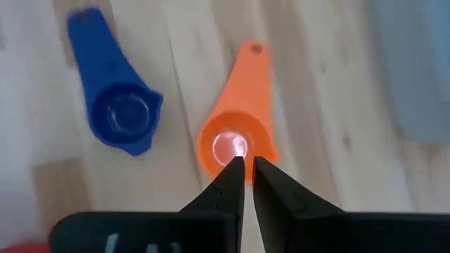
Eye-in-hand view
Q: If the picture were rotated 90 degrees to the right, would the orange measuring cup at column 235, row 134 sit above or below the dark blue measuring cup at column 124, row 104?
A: below
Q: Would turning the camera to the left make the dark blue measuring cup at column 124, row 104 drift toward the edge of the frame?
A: no
